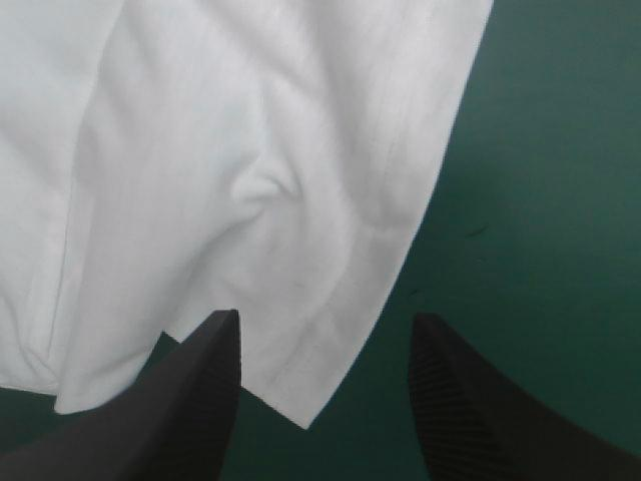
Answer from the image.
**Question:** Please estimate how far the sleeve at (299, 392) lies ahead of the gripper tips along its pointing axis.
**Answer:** 5.5 centimeters

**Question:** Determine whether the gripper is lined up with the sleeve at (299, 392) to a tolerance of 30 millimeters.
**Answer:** no

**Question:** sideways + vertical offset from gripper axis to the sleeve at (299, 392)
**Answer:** 0.9 centimeters to the left, then 6.0 centimeters down

